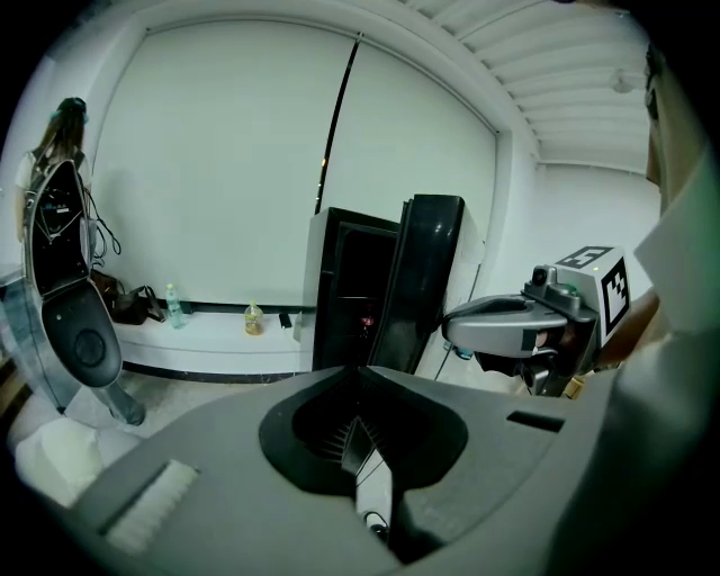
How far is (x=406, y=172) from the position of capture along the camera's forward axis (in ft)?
3.530

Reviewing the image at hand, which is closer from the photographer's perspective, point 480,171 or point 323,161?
point 323,161

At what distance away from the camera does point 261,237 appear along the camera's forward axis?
2.864ft

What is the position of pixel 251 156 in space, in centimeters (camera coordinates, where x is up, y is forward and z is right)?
(70.1, 70.8, -58.6)

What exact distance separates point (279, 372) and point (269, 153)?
4.317 ft

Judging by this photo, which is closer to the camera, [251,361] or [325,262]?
[325,262]

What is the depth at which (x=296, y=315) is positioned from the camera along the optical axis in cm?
111.7

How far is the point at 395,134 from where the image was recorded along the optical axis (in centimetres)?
95.2

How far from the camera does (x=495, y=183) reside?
1.407m

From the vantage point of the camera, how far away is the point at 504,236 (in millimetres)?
1436

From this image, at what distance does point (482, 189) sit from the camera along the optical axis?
1.377m

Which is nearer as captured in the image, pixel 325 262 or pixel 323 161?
pixel 325 262

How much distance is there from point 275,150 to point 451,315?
1126 mm

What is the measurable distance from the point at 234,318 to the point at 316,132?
49.17 inches

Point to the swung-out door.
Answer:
[433, 282]

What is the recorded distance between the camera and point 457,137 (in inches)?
43.58

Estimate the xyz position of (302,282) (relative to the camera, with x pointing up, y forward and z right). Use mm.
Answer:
(9, 1040, -355)

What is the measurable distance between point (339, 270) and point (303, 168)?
0.882m
